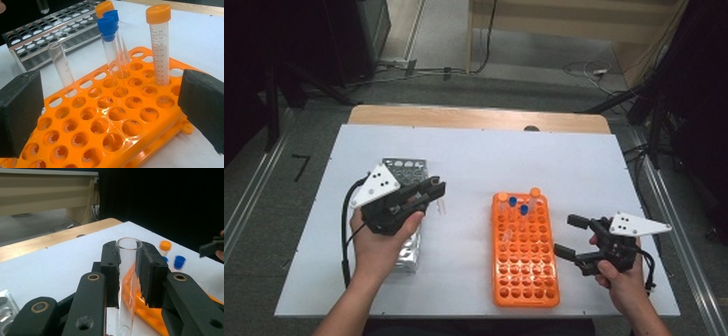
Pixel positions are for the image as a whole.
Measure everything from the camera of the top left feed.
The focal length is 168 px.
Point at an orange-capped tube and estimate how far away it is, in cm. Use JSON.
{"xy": [159, 45], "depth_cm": 15.9}
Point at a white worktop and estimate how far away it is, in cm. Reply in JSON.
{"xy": [213, 45], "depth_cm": 29.7}
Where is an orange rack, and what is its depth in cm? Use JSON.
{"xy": [101, 134], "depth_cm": 15.8}
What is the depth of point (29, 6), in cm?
102.4
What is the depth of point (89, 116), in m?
0.187
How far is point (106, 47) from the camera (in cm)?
16.5
